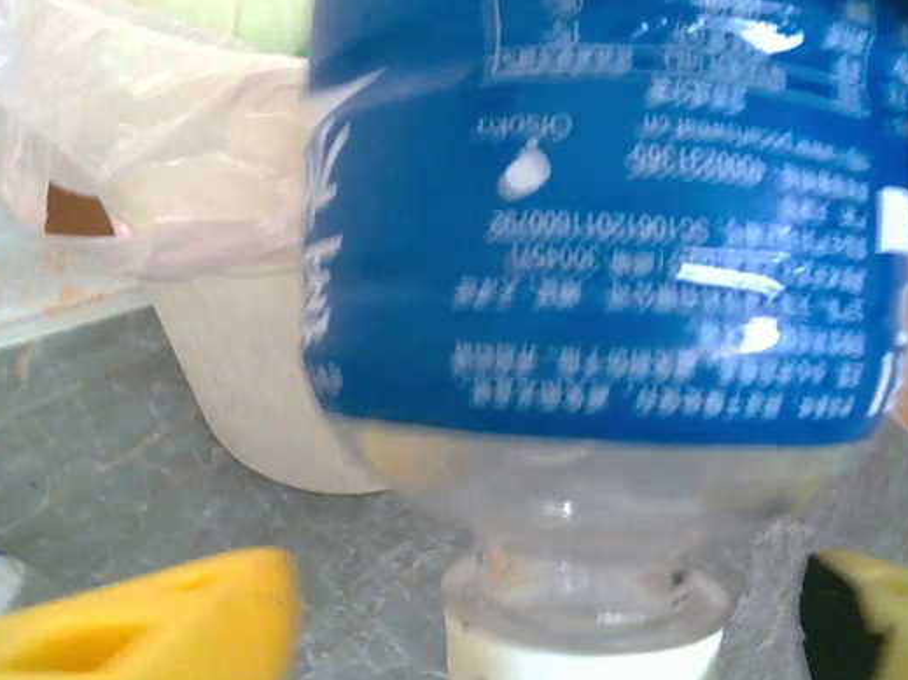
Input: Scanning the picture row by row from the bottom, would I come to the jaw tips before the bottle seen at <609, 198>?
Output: Yes.
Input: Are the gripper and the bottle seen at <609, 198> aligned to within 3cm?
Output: No.
